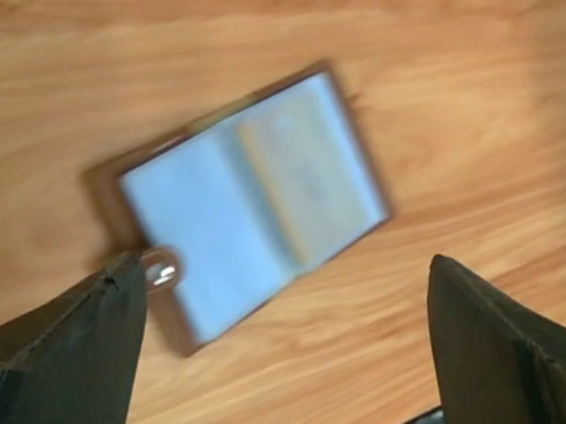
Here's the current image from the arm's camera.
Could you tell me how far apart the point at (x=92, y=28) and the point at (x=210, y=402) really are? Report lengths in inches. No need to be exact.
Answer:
8
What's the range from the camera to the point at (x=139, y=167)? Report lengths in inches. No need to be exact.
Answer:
12
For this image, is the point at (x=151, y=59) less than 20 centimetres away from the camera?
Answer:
No
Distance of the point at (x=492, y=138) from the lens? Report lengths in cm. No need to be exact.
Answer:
44
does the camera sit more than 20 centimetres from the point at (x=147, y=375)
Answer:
Yes
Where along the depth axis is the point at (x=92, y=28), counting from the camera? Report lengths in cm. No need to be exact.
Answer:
30
